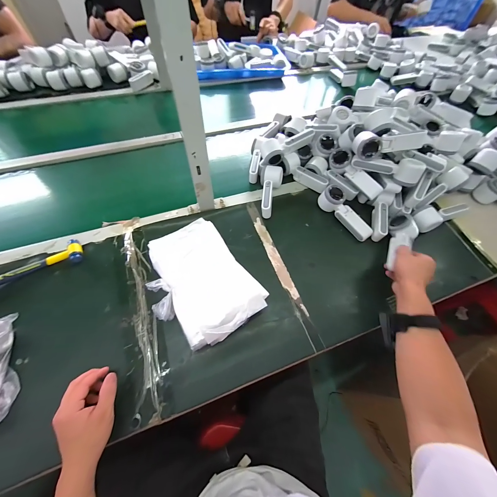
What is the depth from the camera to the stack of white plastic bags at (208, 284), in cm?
46.8
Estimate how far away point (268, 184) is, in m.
0.585
